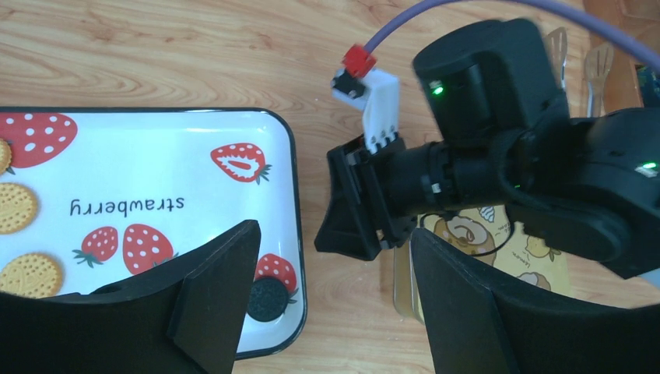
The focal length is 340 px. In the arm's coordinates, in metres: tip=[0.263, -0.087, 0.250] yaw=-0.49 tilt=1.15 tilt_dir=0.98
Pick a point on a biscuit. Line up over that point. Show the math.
Biscuit: at (17, 196)
Spot straight below the gripper: (288, 260)
Error right in the picture ≈ -0.271 m
Error up in the picture ≈ 0.051 m
Picture right, in the arm's axes = (cos(yaw), sin(yaw)) = (cos(-0.49), sin(-0.49)) = (0.882, -0.471)
Picture up, in the arm's axes = (-sin(yaw), cos(yaw)) = (0.471, 0.882)
Move = error right * picture right + error up * picture up = -0.271 * (0.882, -0.471) + 0.051 * (0.471, 0.882) = (-0.215, 0.173) m
Goal = tip + move = (0.263, -0.087) + (-0.215, 0.173) = (0.048, 0.086) m
Length of the move = sqrt((-0.215)^2 + 0.173^2) = 0.276 m
Lined up already (within 0.02 m)? 0.276 >= 0.02, so no
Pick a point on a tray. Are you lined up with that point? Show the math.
Tray: at (145, 178)
Spot straight below the gripper: (288, 260)
Error right in the picture ≈ -0.159 m
Error up in the picture ≈ 0.079 m
Picture right, in the arm's axes = (cos(yaw), sin(yaw)) = (cos(-0.49), sin(-0.49)) = (0.882, -0.471)
Picture up, in the arm's axes = (-sin(yaw), cos(yaw)) = (0.471, 0.882)
Move = error right * picture right + error up * picture up = -0.159 * (0.882, -0.471) + 0.079 * (0.471, 0.882) = (-0.103, 0.145) m
Goal = tip + move = (0.263, -0.087) + (-0.103, 0.145) = (0.160, 0.058) m
Length of the move = sqrt((-0.103)^2 + 0.145^2) = 0.178 m
Lined up (within 0.02 m)? 0.178 >= 0.02, so no
